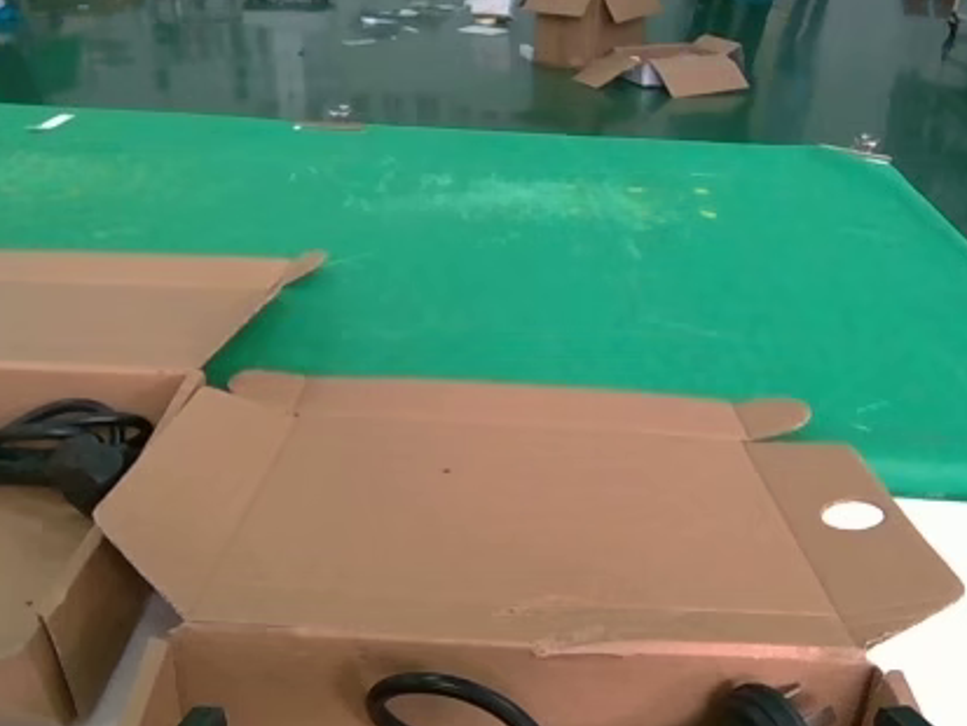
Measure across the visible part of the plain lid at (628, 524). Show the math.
True span ≈ 32.0 cm
Edges: (112, 496), (923, 541)
Apparent span = √((923 − 112)² + (541 − 496)²) = 812 px
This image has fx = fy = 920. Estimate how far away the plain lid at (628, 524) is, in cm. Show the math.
Depth = focal length × true span ÷ apparent span = 920 × 32.0 ÷ 812 = 36.3 cm
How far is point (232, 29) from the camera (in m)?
4.36
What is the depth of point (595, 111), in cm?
324.7
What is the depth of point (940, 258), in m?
0.69
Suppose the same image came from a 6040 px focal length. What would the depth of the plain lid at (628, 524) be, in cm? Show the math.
Depth = focal length × true span ÷ apparent span = 6040 × 32.0 ÷ 812 = 238.0 cm
